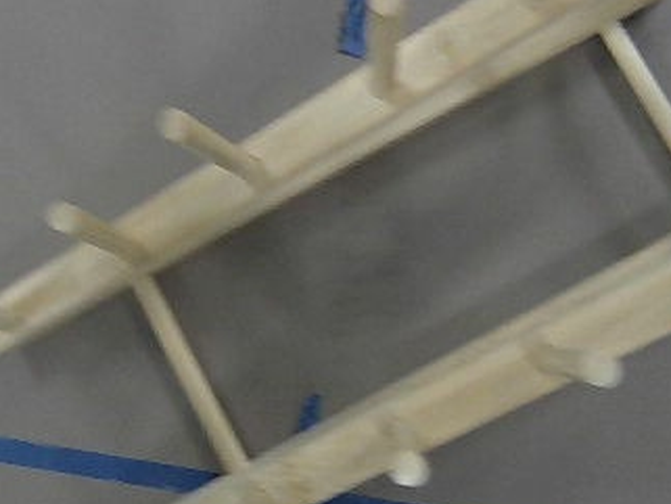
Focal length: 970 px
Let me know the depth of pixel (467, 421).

Roughly 33.0 cm from the viewpoint.

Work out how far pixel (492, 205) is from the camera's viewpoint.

The depth is 39.1 cm.

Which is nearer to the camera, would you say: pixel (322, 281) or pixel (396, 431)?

Should be pixel (396, 431).

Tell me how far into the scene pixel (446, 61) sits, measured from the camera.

Roughly 32.6 cm.

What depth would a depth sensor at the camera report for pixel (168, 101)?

39.9 cm.

